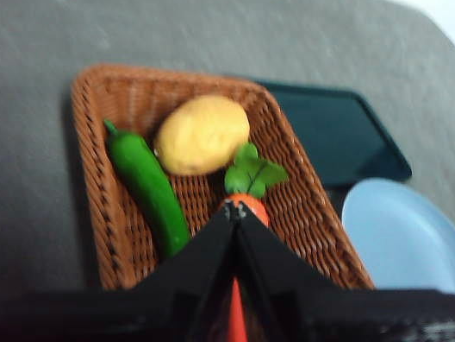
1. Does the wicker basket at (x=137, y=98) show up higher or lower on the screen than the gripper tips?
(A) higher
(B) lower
A
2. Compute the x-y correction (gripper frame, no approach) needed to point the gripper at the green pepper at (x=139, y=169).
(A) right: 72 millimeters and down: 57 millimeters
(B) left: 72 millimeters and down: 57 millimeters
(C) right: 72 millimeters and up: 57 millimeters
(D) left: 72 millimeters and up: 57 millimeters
B
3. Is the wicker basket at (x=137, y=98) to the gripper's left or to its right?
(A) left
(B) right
A
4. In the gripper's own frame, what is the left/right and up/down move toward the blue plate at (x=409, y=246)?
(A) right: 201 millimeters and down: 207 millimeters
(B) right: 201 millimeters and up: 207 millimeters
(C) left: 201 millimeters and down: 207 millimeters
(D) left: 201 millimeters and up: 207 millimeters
A
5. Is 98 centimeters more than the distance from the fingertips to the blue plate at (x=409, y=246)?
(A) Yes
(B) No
A
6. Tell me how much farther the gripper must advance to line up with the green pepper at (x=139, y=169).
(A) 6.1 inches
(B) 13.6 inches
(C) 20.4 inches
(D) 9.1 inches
A
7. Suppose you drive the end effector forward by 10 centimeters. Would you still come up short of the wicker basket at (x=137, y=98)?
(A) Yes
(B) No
A
